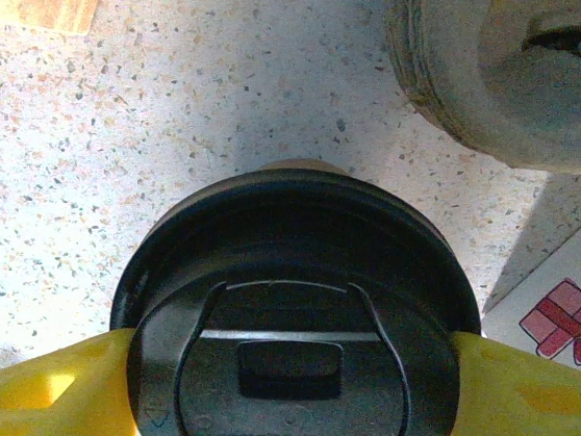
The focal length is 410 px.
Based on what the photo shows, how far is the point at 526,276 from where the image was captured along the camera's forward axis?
19.0 centimetres

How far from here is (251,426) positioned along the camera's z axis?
86 mm

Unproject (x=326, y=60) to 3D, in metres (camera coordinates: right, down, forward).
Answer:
(0.014, -0.062, 0.159)

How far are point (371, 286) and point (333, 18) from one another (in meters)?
0.120

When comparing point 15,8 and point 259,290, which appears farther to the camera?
point 15,8

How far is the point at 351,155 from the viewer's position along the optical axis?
0.564 ft

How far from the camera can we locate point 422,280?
0.084 m

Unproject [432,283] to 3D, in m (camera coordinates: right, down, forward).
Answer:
(0.031, 0.014, 0.088)

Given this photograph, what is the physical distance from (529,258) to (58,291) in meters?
0.226

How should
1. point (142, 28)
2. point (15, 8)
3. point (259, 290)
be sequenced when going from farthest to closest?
point (142, 28) → point (15, 8) → point (259, 290)

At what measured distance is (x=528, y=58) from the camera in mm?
114

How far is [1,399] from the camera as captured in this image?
0.223ft

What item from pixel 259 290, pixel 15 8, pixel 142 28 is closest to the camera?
pixel 259 290

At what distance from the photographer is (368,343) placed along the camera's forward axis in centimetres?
7.8

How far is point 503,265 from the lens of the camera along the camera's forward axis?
0.618ft

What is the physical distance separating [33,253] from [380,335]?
0.182 m

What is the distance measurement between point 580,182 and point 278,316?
164 mm

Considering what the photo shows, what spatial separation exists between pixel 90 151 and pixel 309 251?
139 millimetres

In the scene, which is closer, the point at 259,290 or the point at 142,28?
the point at 259,290

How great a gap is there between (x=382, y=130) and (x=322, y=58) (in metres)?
0.038

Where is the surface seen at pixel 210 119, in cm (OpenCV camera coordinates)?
(-3.3, -4.1, 16.8)

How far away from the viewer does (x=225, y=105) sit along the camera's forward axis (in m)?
0.166
